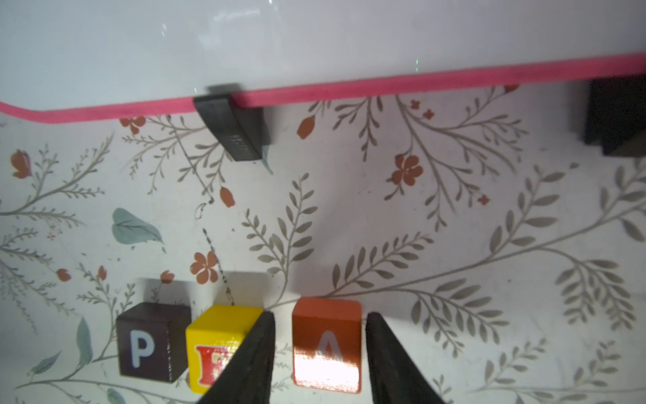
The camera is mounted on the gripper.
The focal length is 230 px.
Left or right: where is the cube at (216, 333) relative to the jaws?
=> left
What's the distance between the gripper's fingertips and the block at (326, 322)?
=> 0.4 cm
